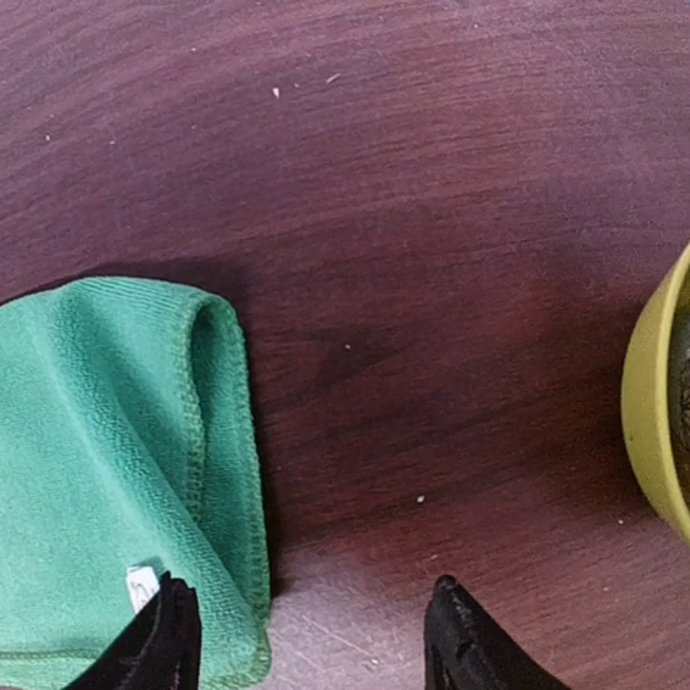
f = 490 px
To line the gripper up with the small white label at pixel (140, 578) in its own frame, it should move 5.5cm to the left and 4.2cm down.
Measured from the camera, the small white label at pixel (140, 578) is 14.3cm away.
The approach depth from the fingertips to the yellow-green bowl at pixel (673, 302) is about 3.3cm.
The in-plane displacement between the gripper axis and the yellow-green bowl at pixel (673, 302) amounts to 9.3cm to the right and 5.6cm up.
